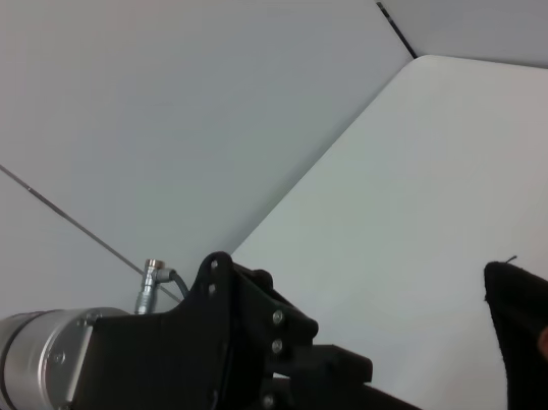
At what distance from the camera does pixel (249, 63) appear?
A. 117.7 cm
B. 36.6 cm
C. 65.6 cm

C.

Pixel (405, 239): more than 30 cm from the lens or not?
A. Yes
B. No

A.

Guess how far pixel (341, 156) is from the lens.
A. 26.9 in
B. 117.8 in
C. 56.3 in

A.

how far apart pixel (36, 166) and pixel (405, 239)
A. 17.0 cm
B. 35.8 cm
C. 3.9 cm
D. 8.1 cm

B.

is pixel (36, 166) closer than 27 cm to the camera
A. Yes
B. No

B.

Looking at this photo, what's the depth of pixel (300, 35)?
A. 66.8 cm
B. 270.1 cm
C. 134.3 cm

A.

